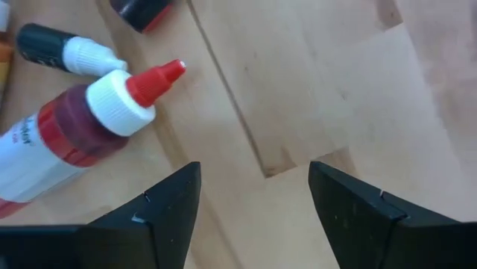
Hooking the red bottle located at (x=82, y=127) and towing it leftward across the picture would take it which way, away from the centre or toward the centre?
(A) toward the centre (B) away from the centre
B
Turn the image upside down: which of the white cap located at (x=90, y=59) or the red bottle located at (x=82, y=127) would now appear lower?
(A) the white cap (B) the red bottle
A
